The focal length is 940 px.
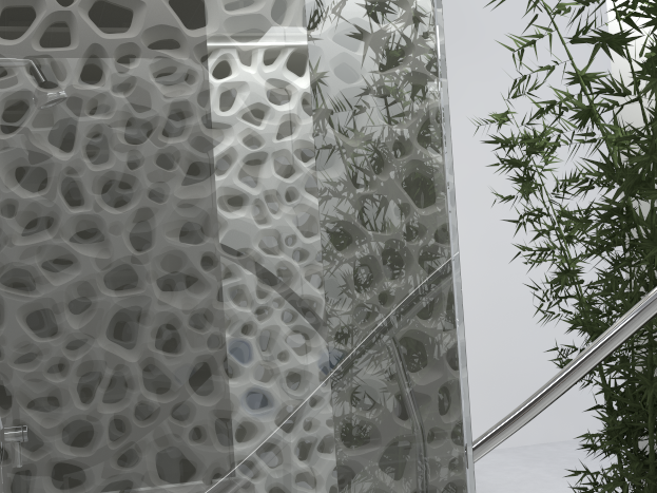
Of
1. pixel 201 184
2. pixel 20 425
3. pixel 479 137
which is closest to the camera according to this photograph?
pixel 20 425

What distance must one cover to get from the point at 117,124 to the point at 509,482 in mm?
6900

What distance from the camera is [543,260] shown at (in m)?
5.82

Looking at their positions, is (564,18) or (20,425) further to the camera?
(564,18)

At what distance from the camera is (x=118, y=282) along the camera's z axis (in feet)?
5.27

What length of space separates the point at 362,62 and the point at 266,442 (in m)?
0.73

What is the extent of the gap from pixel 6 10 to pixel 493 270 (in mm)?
8380

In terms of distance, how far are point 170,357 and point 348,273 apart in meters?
0.37

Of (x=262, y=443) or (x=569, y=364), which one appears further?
(x=569, y=364)

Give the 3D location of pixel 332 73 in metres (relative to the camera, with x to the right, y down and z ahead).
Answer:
(0.01, -0.32, 1.76)

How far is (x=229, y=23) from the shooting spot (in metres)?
1.70

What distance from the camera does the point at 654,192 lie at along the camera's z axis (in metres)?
3.76

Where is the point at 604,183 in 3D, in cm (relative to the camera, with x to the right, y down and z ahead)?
(141, -32, 488)

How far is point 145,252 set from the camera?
64.0 inches

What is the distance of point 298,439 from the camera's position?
1.69m

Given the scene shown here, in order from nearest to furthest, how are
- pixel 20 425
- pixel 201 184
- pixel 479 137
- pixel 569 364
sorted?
1. pixel 20 425
2. pixel 201 184
3. pixel 569 364
4. pixel 479 137

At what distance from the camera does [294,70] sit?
1.74 m

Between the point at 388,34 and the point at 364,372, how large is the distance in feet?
2.10

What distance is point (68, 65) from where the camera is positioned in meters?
1.60

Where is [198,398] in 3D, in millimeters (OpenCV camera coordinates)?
(-230, 269, 1637)

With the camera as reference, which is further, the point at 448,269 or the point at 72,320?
the point at 448,269

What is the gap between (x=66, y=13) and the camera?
161 cm

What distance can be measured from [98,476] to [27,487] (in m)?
0.12
